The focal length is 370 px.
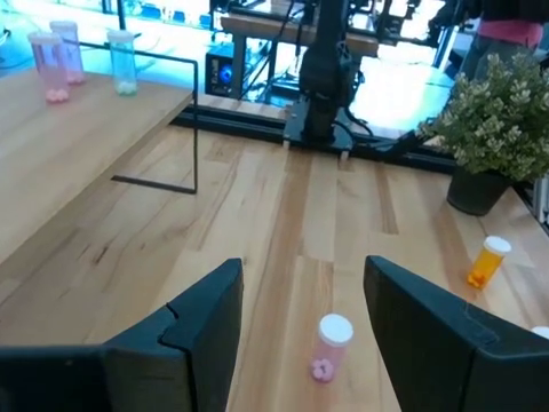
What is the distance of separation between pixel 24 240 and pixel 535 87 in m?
0.54

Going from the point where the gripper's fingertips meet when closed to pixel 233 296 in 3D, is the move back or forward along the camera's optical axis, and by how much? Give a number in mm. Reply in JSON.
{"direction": "back", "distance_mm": 22}

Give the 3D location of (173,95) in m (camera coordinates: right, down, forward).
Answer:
(-0.115, -0.125, 0.418)

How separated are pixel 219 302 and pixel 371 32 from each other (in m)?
2.24

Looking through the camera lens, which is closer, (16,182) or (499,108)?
(16,182)

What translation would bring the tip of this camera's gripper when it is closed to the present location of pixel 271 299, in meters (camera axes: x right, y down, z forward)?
(-0.012, 0.077, 0.274)

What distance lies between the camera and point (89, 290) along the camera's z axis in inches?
14.26

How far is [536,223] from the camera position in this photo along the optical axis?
1.902ft

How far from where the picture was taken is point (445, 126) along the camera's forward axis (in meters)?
0.52

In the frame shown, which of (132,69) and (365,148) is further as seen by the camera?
(365,148)

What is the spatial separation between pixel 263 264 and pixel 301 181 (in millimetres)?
207

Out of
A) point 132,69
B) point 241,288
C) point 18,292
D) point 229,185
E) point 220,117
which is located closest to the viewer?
point 241,288

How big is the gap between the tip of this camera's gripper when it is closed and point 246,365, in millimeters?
242

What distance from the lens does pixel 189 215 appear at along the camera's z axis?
0.48 m

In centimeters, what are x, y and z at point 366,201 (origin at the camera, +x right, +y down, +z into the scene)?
(14.0, -0.6, 56.5)

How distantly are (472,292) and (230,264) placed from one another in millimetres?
420

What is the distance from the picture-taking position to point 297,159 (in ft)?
2.14

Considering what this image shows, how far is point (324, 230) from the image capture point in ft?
1.62

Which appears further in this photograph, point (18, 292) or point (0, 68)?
point (0, 68)

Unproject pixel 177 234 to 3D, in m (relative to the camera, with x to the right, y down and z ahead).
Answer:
(-0.118, 0.034, 0.449)

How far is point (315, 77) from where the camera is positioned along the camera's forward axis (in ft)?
2.02

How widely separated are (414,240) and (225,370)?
46.3cm

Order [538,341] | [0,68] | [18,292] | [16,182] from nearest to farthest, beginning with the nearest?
[538,341]
[16,182]
[18,292]
[0,68]

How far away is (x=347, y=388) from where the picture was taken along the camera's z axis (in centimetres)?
31.3

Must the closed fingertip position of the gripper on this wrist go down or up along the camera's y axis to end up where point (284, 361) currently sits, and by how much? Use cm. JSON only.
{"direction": "down", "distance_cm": 11.7}

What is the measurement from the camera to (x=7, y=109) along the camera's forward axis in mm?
336

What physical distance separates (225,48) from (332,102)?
229.3 centimetres
